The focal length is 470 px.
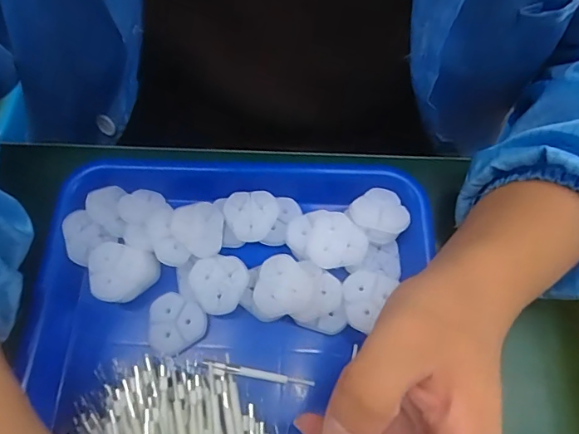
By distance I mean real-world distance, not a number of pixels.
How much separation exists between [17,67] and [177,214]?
0.491 feet

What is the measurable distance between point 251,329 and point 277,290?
0.036m

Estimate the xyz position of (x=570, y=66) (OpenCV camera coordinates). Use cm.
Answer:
(17.2, -9.2, 30.2)

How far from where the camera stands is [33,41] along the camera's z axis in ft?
0.954

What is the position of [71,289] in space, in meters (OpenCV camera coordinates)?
(-0.144, 0.048, 0.298)

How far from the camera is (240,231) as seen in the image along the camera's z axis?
0.311 metres

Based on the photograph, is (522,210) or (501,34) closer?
(522,210)

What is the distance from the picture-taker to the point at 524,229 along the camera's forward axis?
0.811ft

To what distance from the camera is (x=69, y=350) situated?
28.9 centimetres

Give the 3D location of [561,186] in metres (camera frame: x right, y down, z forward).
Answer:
(0.147, -0.017, 0.266)

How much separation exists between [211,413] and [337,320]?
0.094 meters

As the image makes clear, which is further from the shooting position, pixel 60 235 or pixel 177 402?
pixel 60 235

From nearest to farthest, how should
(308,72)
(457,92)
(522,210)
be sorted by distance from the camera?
(522,210) → (457,92) → (308,72)

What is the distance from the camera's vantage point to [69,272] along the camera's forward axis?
0.982 feet

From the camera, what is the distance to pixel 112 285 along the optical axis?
11.12 inches

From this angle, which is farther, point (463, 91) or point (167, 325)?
point (463, 91)

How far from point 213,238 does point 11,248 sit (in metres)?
0.121

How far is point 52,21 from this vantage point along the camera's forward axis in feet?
0.934

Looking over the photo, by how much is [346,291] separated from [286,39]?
0.209 m

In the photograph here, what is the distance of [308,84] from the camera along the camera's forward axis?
41.0cm

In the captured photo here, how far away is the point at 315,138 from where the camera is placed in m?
0.448

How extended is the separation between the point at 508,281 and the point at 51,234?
0.268 m

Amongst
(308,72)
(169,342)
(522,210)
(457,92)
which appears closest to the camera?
(522,210)
